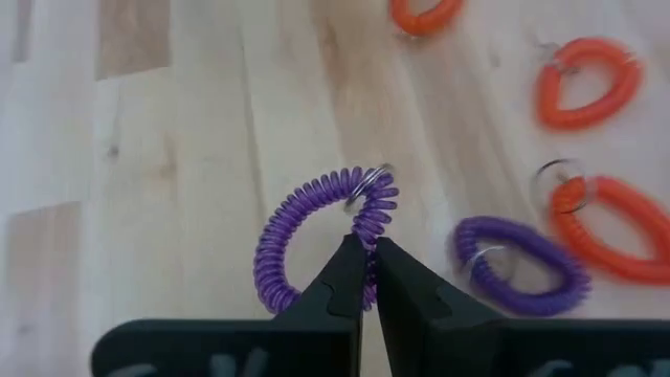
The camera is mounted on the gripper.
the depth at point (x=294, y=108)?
It's roughly 18.4 cm from the lens.
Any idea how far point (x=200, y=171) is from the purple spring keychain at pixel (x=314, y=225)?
About 6.7 cm.
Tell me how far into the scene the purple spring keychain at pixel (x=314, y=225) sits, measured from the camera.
Somewhere near 16.3 cm.
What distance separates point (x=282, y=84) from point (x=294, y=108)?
I get 1.8 cm.
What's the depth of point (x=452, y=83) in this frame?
Looks like 18.3 cm.
